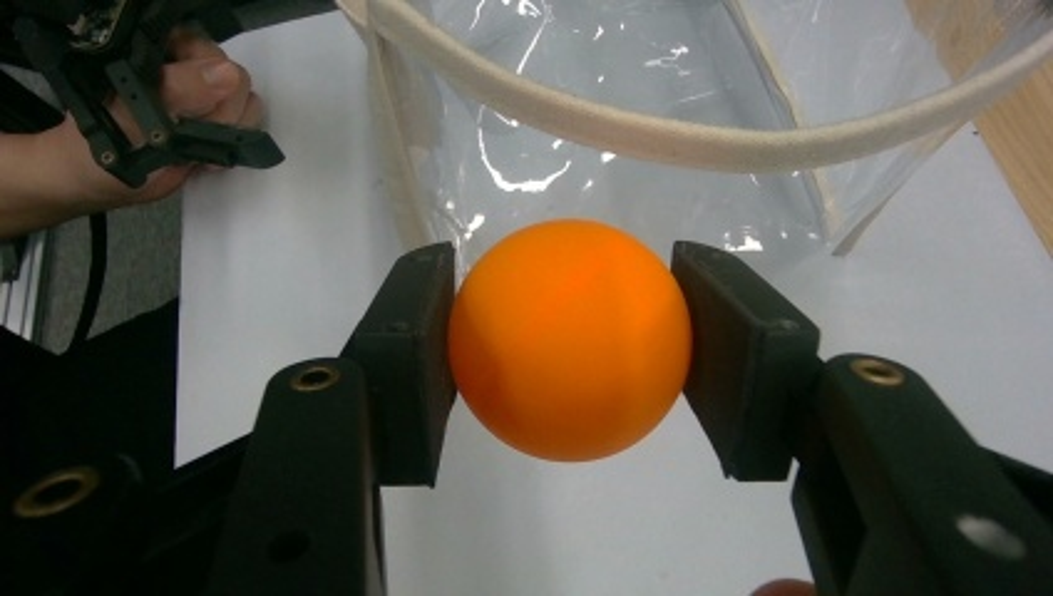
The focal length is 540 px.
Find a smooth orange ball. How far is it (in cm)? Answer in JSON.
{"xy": [567, 316], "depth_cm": 8.7}
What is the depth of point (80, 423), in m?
0.430
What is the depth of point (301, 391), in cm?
7.1
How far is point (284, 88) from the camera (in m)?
0.381
